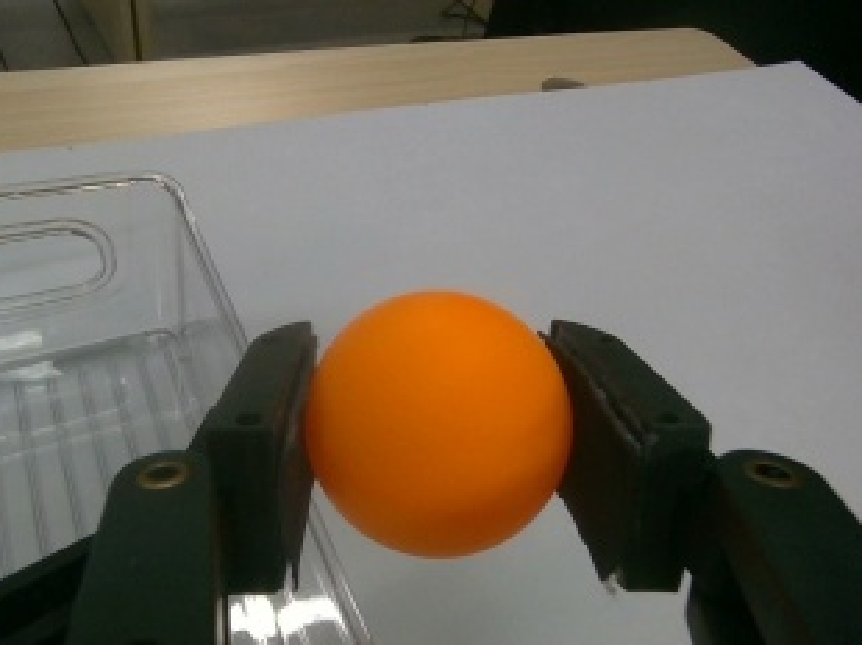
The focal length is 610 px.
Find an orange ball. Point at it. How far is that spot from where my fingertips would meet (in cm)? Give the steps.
Where the fingertips would meet: pixel (424, 373), depth ≈ 11.4 cm
Orange ball: pixel (440, 415), depth ≈ 6.8 cm
Ahead = object depth − fingertip depth = 6.8 − 11.4 = -4.6 cm
Right of the fingertips ≈ -0.2 cm
Down from the fingertips ≈ 0.2 cm
Straight-line distance = √(ahead² + right² + down²) = √((-4.6)² + (-0.2)² + 0.2²) = 4.6 cm
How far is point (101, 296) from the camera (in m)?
0.210
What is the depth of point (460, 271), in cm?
28.5
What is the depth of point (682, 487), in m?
0.067
